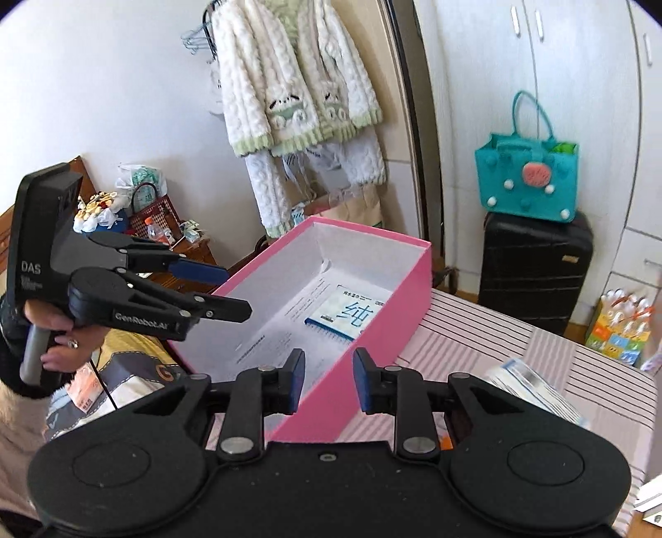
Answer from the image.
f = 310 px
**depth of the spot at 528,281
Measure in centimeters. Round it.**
76 centimeters

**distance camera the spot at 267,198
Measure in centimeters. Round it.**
102 centimeters

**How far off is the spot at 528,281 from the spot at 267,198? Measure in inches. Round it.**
35 inches

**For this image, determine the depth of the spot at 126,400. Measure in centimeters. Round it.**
67 centimeters

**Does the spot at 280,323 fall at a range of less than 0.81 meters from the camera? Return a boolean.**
True

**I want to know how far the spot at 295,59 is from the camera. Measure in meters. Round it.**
0.78 meters

